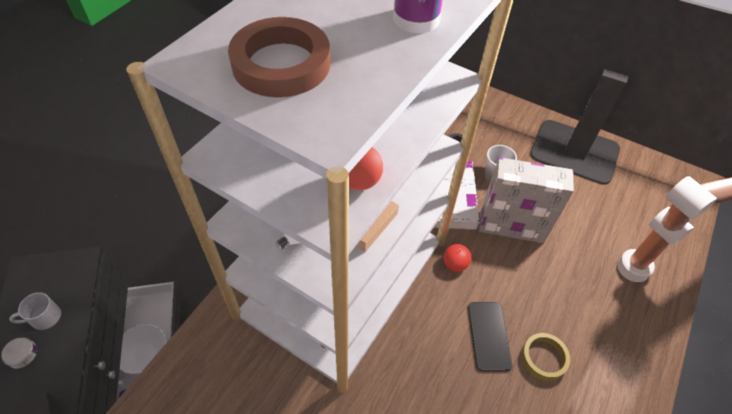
- the monitor near <620, 75> depth value: 48 inches
- pixel <484, 310> depth value: 45 inches
- the box near <525, 199> depth value: 45 inches
- pixel <403, 52> depth value: 25 inches
- pixel <304, 349> depth value: 42 inches
- pixel <493, 202> depth value: 47 inches
- distance camera to pixel <609, 242>: 50 inches
- range to pixel <724, 235>: 94 inches
